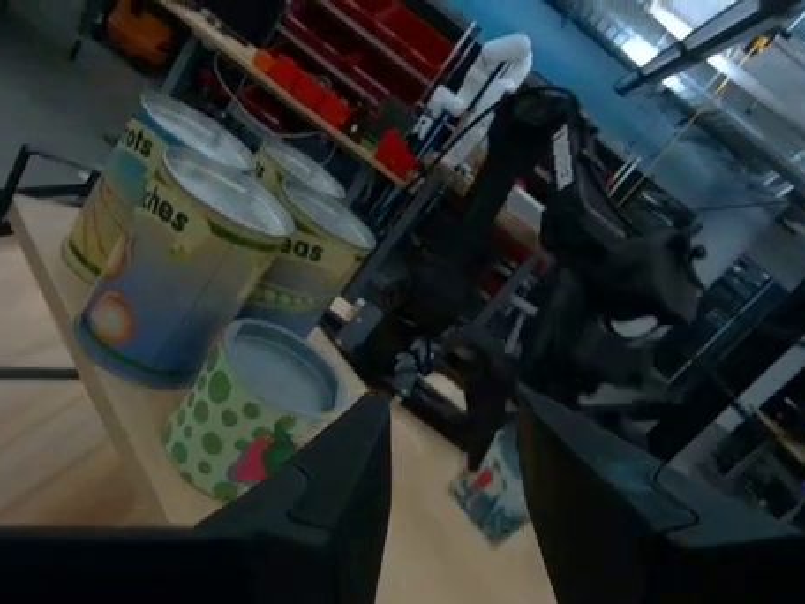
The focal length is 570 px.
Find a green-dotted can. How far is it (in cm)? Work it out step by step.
Position in the image: (267, 394)
Edges: (188, 481), (305, 342)
Apparent size = sqrt((305 - 188)^2 + (481 - 342)^2) = 182 px
True size ≈ 8.3 cm
Distance = focal length * true size / apparent size = 570 * 8.3 / 182 = 26.0 cm
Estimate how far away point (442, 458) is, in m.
0.73
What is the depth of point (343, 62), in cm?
351.3
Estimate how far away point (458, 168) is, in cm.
250.7
